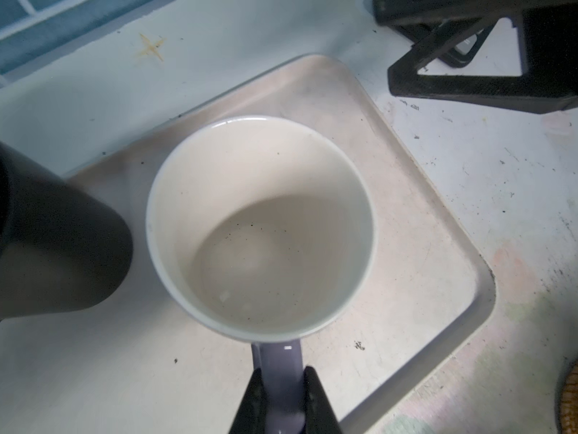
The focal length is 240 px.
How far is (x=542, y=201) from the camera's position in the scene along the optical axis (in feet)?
0.822

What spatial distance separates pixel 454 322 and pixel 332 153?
197 mm

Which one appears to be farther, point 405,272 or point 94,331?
point 405,272

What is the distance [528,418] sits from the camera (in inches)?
7.65

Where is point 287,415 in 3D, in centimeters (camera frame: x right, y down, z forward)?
(0.0, 5.8, 7.3)

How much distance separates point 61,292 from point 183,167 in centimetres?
11.1

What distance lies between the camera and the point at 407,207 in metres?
0.227

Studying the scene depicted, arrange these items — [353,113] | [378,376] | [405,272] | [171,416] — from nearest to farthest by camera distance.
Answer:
[171,416] < [378,376] < [405,272] < [353,113]

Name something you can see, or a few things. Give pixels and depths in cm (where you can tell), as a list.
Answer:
- tray [413, 263]: 21.3 cm
- lavender cup [260, 225]

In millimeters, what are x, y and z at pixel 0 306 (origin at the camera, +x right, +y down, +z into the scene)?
(-128, 37, 102)

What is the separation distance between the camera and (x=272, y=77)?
23.1 centimetres

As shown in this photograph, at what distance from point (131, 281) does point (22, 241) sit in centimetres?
8.8

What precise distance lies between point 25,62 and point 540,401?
0.516m

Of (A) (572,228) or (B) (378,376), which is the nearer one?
(B) (378,376)

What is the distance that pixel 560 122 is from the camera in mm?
279

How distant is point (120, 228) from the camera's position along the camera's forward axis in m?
0.173

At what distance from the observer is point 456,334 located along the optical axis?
0.203 metres

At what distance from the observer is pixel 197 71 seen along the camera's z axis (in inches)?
9.22
